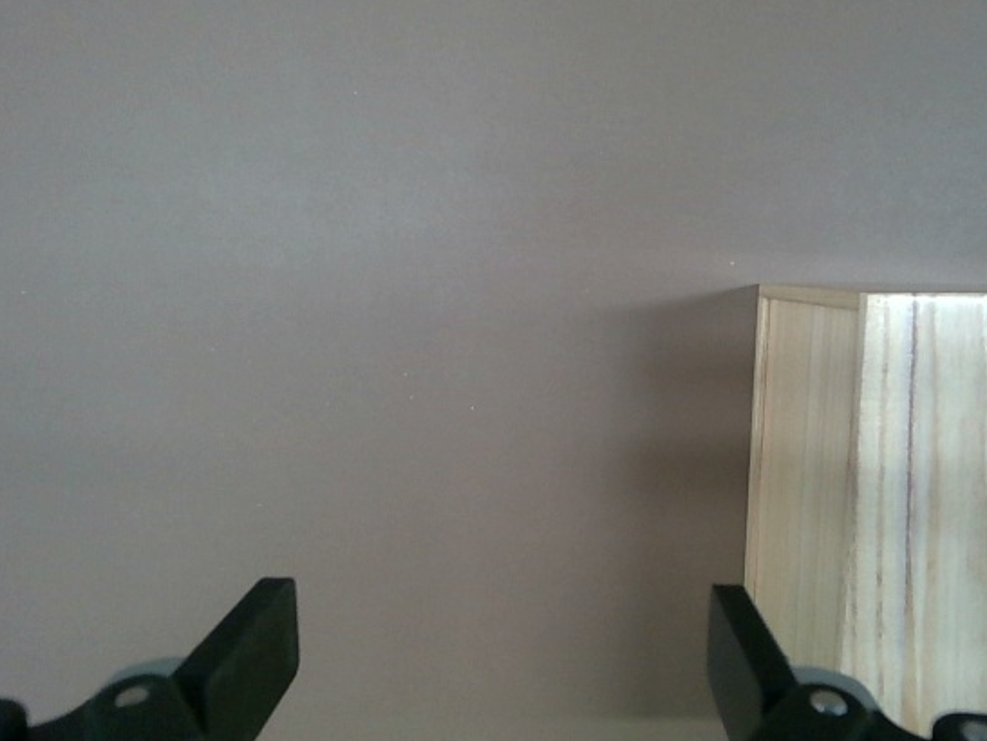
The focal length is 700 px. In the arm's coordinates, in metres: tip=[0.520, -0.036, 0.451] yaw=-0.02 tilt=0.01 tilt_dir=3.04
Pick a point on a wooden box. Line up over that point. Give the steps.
Wooden box: at (940, 497)
Spot straight below the gripper: (541, 386)
Offset right in the image ≈ 0.241 m
Offset up in the image ≈ -0.046 m
Image right, in the arm's axes = (cos(yaw), sin(yaw)) = (cos(-0.02), sin(-0.02)) = (1.000, -0.020)
Image up, in the arm's axes = (-sin(yaw), cos(yaw)) = (0.020, 1.000)
Move = offset right * image right + offset up * image up = 0.241 * (1.000, -0.020) + (-0.046) * (0.020, 1.000) = (0.240, -0.051) m
Target = tip + move = (0.520, -0.036) + (0.240, -0.051) = (0.760, -0.087) m
Length of the move = sqrt(0.240^2 + (-0.051)^2) = 0.245 m
Lined up already (within 0.02 m)? 0.245 >= 0.02, so no
